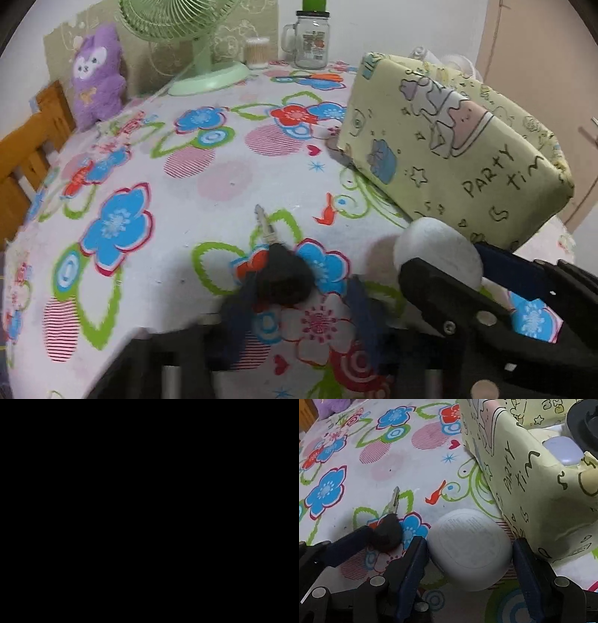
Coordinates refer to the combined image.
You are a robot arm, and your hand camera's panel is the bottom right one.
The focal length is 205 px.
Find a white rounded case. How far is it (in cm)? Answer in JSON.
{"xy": [471, 555], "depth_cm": 10.8}
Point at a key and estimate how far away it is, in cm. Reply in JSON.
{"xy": [386, 533], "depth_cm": 16.8}
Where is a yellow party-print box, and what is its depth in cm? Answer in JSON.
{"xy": [538, 478], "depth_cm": 7.1}
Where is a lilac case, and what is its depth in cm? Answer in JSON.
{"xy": [563, 450], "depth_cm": 16.7}
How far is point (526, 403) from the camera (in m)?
0.183
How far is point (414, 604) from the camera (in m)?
0.083
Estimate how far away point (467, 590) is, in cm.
11.0
